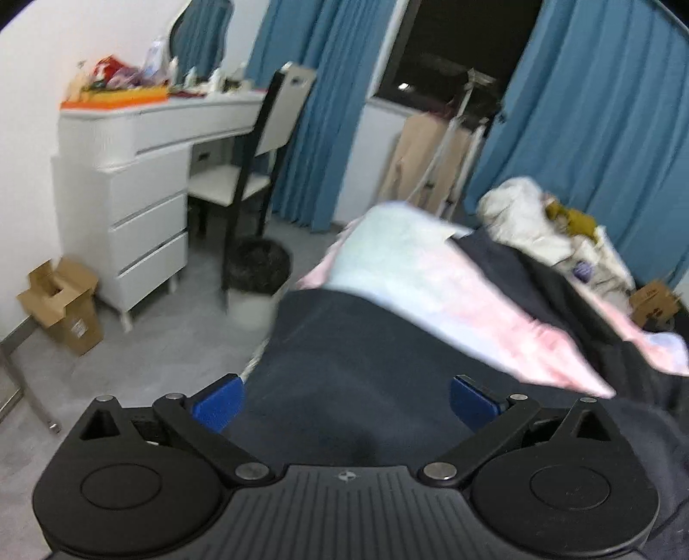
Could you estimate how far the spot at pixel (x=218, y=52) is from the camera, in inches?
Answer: ~43.6 inches.
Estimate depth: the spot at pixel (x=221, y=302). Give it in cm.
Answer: ~130.9 centimetres.
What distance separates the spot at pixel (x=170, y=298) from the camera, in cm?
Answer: ~123.6 centimetres.
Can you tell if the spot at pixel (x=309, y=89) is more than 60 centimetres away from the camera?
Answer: Yes.
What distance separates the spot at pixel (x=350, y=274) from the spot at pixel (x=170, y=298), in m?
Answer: ~1.085 metres.
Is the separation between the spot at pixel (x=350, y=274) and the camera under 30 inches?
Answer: Yes.
